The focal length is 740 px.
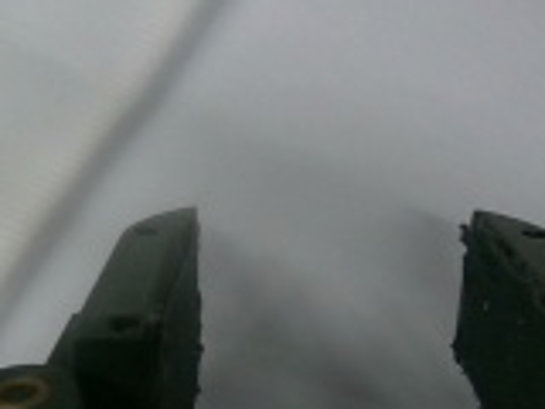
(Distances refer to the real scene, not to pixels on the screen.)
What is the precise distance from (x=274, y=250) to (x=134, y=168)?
0.03 metres

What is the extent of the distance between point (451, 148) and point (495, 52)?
0.95 inches

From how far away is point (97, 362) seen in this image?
7.4 cm

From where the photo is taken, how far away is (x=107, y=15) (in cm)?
15.9

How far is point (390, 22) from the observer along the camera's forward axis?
0.16 meters

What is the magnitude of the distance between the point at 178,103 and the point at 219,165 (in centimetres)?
1.6

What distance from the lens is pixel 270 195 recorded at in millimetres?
142

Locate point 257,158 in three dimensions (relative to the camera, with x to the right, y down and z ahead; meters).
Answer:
(-0.003, -0.009, 0.145)

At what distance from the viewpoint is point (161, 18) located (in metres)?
0.16

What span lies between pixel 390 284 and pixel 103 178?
2.28 inches

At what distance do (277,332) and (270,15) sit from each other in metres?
0.07

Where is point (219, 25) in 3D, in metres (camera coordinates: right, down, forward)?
(-0.011, -0.038, 0.158)

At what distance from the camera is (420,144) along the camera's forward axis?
0.480ft

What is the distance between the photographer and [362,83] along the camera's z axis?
0.500 ft

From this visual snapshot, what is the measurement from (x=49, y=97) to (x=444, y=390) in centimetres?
9.5

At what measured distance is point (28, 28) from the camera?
0.515 ft

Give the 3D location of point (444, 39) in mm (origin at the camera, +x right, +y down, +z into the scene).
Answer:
(36, -34, 156)

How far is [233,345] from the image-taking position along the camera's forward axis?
13.0cm
